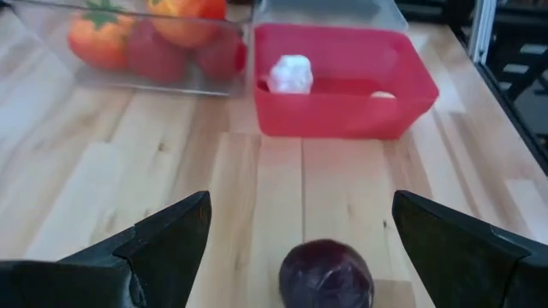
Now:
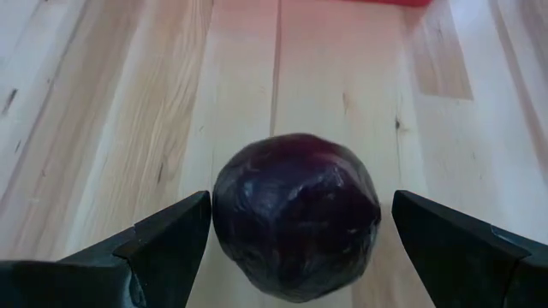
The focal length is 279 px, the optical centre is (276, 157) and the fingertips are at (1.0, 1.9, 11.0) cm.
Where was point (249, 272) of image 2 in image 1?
out of view
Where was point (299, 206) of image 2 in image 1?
[330, 284]
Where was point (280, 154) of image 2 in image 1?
[316, 255]
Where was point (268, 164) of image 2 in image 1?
[310, 259]
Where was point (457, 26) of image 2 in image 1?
[420, 152]
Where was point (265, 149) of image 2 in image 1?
[307, 249]
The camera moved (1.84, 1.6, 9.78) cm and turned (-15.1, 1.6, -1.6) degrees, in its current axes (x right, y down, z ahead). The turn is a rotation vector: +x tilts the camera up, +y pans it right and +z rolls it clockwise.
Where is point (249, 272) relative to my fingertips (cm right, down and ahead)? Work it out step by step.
In image 1: out of view, so can't triangulate
Depth by eye ≈ 9.3 cm
Right of the camera = (x - centre x) × depth / focal length = (249 - 276) × 9.3 / 279 = -0.9 cm
Down from the camera = (y - centre y) × depth / focal length = (272 - 157) × 9.3 / 279 = 3.8 cm
Offset = (right, down, depth) - fingertips = (-0.9, 3.8, 9.3) - (1.0, 1.9, 11.0) = (-1.9, 1.9, -1.7) cm
Would closing now pinch that exact spot? maybe
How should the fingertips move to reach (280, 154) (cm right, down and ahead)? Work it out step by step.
In image 1: (316, 255)
Lens distortion: small
Without the rotation = (316, 255) rotated by (15.1, -1.6, 1.6) degrees = (304, 178)
Parallax in x = 304 - 280 = 24 px
Pixels from centre = 304 - 276 = 28 px
Depth = (focal length × move right - pixels from centre × move ahead) / parallax = (279 × 1.84 - 28 × 9.78) / 24 = (513.36 - 273.84) / 24 = 239.52 / 24 = 10.0 cm
Right of the camera = (x - centre x) × depth / focal length = (280 - 276) × 10.0 / 279 = 0.1 cm
Down from the camera = (y - centre y) × depth / focal length = (154 - 157) × 10.0 / 279 = -0.1 cm
Offset = (right, down, depth) - fingertips = (0.1, -0.1, 10.0) - (1.0, 1.9, 11.0) = (-0.9, -2.0, -1.0) cm
Would closing now pinch that exact spot? no
